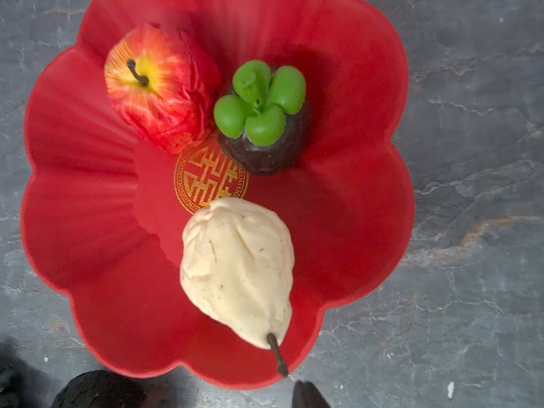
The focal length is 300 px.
For the red apple and the cream wrinkled fruit at x=238, y=266, the object farther from the fingertips of the gripper is the red apple.
Measured against the cream wrinkled fruit at x=238, y=266, the fruit bowl at x=71, y=144 falls to the left in the image.
the fruit bowl at x=71, y=144 is the destination; in depth from the camera, the cream wrinkled fruit at x=238, y=266 goes farther
In image terms, the vertical direction the cream wrinkled fruit at x=238, y=266 must move to reach the fruit bowl at x=71, y=144 is up.
